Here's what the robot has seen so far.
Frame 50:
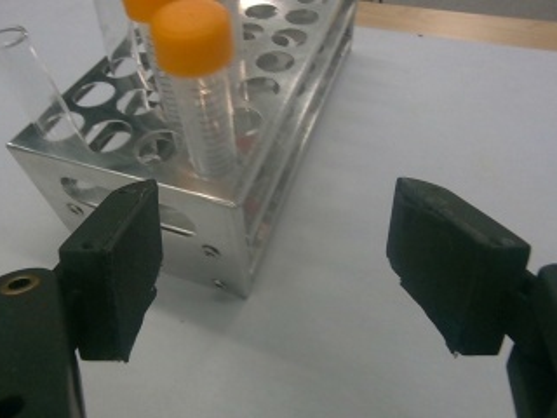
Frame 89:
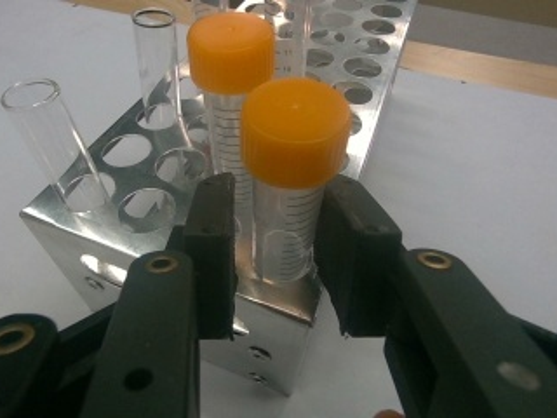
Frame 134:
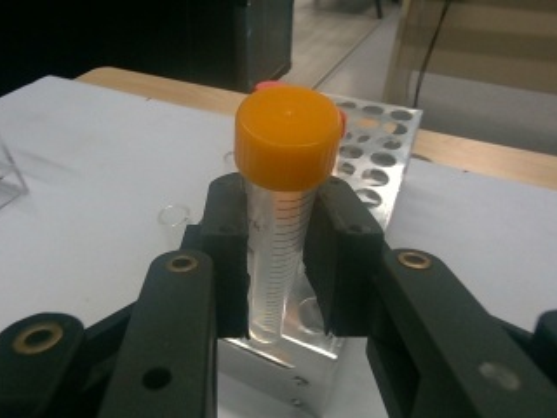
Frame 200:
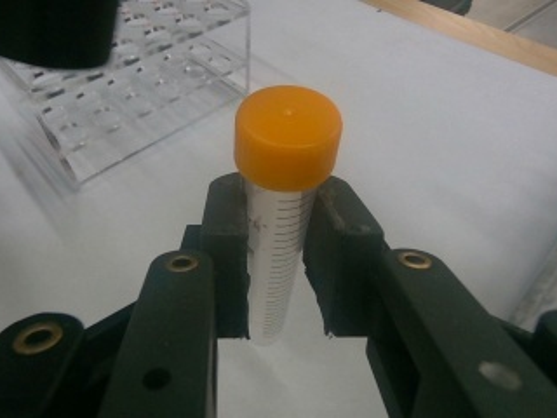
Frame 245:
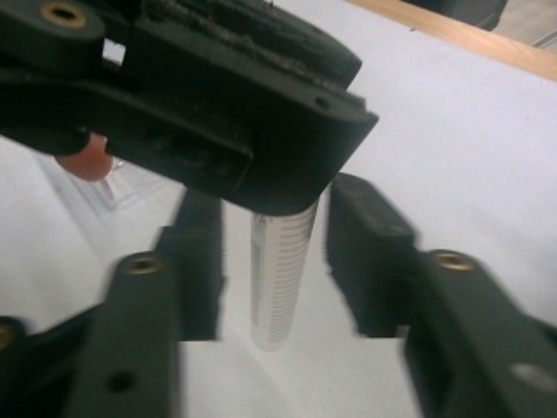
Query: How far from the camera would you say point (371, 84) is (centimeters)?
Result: 34.5 centimetres
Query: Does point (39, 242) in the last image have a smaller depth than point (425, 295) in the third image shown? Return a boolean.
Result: false
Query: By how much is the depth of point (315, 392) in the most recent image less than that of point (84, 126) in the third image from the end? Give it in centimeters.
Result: 27.7 centimetres
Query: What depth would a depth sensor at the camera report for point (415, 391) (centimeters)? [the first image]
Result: 15.9 centimetres
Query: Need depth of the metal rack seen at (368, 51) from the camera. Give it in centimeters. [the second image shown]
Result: 19.8 centimetres
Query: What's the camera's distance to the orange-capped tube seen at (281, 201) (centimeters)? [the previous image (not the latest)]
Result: 7.5 centimetres
